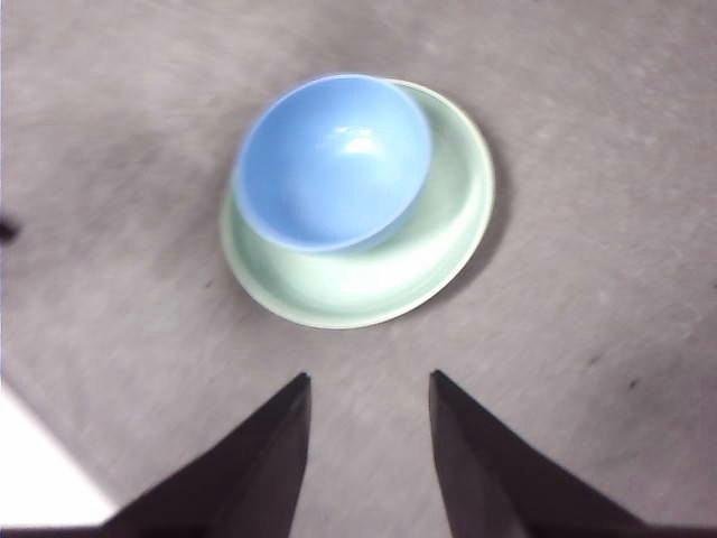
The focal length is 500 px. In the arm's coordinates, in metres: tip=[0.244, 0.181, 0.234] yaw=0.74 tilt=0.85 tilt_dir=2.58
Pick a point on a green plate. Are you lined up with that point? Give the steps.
Green plate: at (364, 288)
Spot straight below the gripper: (466, 458)
Offset right in the image ≈ -0.061 m
Offset up in the image ≈ 0.111 m
Image right, in the arm's axes = (cos(yaw), sin(yaw)) = (cos(0.74), sin(0.74)) = (0.738, 0.674)
Image up, in the arm's axes = (-sin(yaw), cos(yaw)) = (-0.674, 0.738)
Move = offset right × image right + offset up × image up = -0.061 × (0.738, 0.674) + 0.111 × (-0.674, 0.738) = (-0.120, 0.041) m
Goal = tip + move = (0.244, 0.181) + (-0.120, 0.041) = (0.124, 0.222) m
Length of the move = √((-0.120)² + 0.041²) = 0.127 m
Lined up (within 0.02 m)? 0.127 ≥ 0.02, so no
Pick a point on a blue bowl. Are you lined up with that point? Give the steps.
Blue bowl: at (332, 167)
Spot straight below the gripper: (466, 458)
Offset right in the image ≈ -0.085 m
Offset up in the image ≈ 0.210 m
Image right, in the arm's axes = (cos(yaw), sin(yaw)) = (cos(0.74), sin(0.74)) = (0.738, 0.674)
Image up, in the arm's axes = (-sin(yaw), cos(yaw)) = (-0.674, 0.738)
Move = offset right × image right + offset up × image up = -0.085 × (0.738, 0.674) + 0.210 × (-0.674, 0.738) = (-0.204, 0.098) m
Goal = tip + move = (0.244, 0.181) + (-0.204, 0.098) = (0.040, 0.279) m
Length of the move = √((-0.204)² + 0.098²) = 0.226 m
Lined up (within 0.02 m)? 0.226 ≥ 0.02, so no
